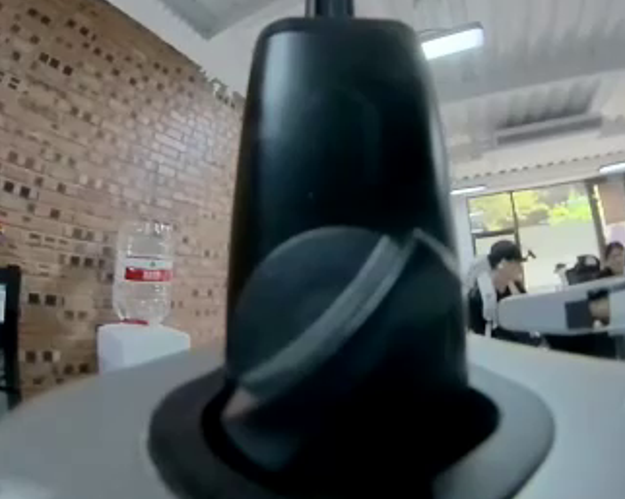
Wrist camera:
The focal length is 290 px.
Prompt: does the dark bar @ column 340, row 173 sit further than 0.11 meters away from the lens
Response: No.

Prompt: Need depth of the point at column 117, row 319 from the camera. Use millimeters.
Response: Depth: 1209 millimeters.

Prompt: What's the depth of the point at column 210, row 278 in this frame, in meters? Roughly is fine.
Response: Maybe 1.67 meters.

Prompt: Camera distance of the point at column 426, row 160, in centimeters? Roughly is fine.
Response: 6 centimeters.

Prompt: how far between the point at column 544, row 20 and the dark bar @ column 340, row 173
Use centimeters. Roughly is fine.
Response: About 244 centimeters.

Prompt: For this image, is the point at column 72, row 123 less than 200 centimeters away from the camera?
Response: Yes.

